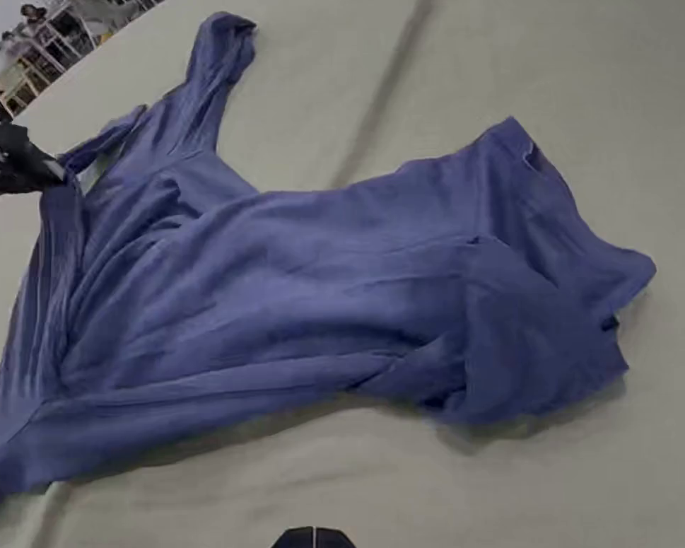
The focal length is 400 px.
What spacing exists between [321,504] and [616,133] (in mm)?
296

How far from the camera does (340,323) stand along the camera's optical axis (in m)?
0.201

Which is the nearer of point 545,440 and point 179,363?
point 545,440

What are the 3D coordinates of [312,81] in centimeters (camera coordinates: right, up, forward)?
(-2.5, 18.1, 35.4)

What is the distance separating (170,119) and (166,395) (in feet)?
1.080

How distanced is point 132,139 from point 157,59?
0.289 meters

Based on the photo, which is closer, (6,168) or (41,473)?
(41,473)

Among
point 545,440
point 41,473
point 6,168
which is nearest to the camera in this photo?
point 545,440

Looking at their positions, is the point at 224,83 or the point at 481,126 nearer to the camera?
the point at 481,126

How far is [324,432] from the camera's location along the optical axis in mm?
183

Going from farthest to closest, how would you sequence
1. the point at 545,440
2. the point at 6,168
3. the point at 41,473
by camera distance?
1. the point at 6,168
2. the point at 41,473
3. the point at 545,440

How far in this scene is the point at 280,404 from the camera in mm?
192

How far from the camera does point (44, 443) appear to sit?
209mm

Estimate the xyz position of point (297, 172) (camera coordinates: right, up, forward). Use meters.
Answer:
(-0.031, 0.074, 0.287)

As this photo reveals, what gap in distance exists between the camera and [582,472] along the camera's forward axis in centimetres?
13.9

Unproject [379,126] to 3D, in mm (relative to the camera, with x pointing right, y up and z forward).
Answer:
(28, 109, 288)

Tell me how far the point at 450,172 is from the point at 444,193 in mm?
17

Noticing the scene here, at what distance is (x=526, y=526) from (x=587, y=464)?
0.038 m

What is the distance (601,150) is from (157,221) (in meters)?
0.324

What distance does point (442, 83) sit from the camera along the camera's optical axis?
29.8 cm

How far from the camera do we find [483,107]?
27.1 cm

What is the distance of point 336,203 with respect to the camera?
247 mm

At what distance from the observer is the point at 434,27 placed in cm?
35.1
